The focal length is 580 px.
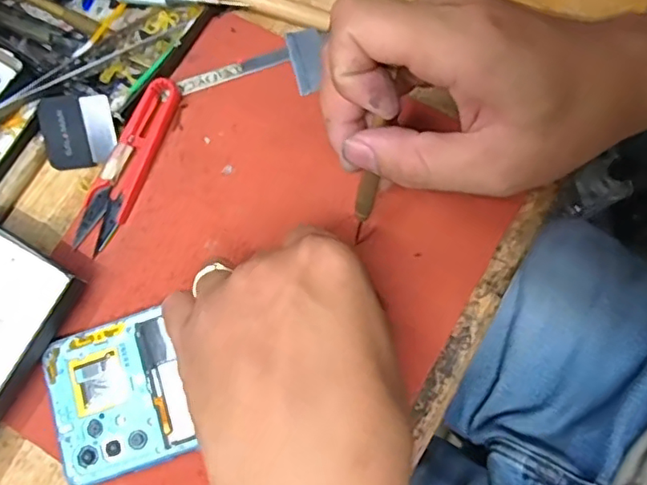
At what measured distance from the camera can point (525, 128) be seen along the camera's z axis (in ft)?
0.706

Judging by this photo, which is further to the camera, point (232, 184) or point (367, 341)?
point (232, 184)

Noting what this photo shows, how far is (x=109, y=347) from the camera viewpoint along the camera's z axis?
11.27 inches

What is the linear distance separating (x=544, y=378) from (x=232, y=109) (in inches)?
11.87

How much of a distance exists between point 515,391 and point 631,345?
88mm

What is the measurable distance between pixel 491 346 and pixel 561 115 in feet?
0.965

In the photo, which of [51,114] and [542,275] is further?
[542,275]

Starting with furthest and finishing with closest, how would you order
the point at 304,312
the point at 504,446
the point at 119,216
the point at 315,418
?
the point at 504,446
the point at 119,216
the point at 304,312
the point at 315,418

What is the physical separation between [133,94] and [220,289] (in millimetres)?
156

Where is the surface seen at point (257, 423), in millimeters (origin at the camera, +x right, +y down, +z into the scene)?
(-20, 55, 176)

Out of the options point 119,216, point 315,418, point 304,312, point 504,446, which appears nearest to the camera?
point 315,418

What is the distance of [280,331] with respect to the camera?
19.2 centimetres

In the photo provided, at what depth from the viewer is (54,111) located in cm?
31.3

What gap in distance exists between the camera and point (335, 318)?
19.2cm

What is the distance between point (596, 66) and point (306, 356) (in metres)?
0.150

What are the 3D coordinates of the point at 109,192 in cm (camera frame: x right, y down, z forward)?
(-11.5, -2.7, 31.1)

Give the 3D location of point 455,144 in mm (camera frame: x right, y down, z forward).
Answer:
(51, -38, 227)

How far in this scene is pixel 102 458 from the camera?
0.898 ft

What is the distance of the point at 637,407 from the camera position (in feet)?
1.259

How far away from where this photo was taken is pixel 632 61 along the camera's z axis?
22.1cm

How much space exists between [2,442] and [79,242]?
0.107 m

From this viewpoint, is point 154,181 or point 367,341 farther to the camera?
point 154,181

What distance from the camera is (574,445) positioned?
40.7 cm
